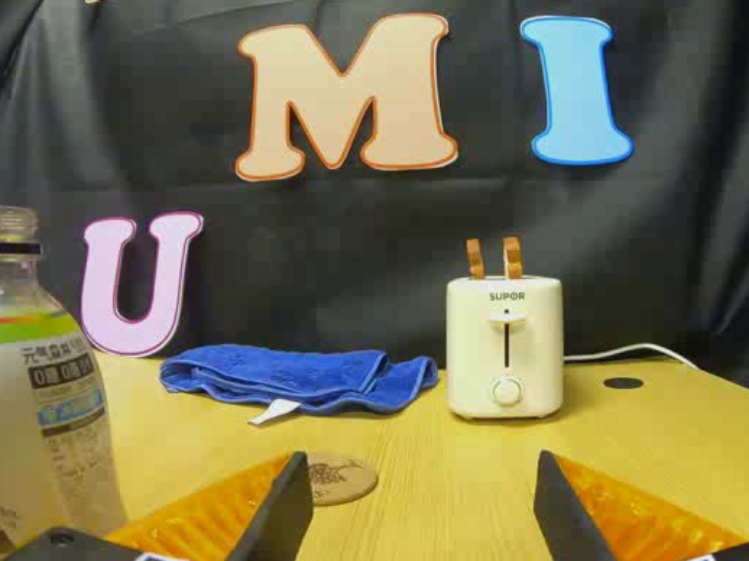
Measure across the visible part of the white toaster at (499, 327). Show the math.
True size ≈ 12.9 cm
Edge pixels: (448, 327), (563, 329)
Size in pixels = √((563 − 448)² + (329 − 327)²) = 115 px
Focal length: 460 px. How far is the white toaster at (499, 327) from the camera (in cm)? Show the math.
Depth = focal length × true size ÷ size in pixels = 460 × 12.9 ÷ 115 = 51.6 cm
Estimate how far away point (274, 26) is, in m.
0.75
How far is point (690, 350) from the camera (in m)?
0.75
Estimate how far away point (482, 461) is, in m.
0.40
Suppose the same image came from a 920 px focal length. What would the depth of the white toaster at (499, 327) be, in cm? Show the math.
Depth = focal length × true size ÷ size in pixels = 920 × 12.9 ÷ 115 = 103.2 cm
